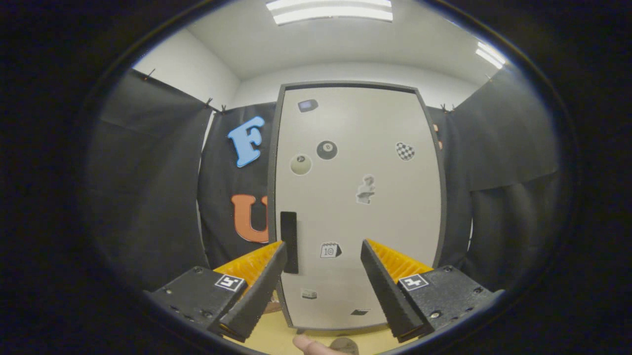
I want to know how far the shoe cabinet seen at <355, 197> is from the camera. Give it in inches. The z-distance from the camera to the shoe cabinet seen at <355, 197> is 11.6 inches.
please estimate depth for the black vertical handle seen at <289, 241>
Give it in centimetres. The depth of the black vertical handle seen at <289, 241> is 27.4 centimetres.
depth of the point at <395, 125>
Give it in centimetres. The distance from the camera to the point at <395, 125> is 30.9 centimetres.
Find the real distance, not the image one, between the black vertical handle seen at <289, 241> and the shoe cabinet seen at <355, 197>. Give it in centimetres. Straight-line distance, the black vertical handle seen at <289, 241> to the shoe cabinet seen at <355, 197>: 15.3 centimetres.
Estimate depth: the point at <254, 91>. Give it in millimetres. Looking through the camera, the point at <254, 91> is about 1631 millimetres away.
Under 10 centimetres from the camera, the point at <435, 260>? No
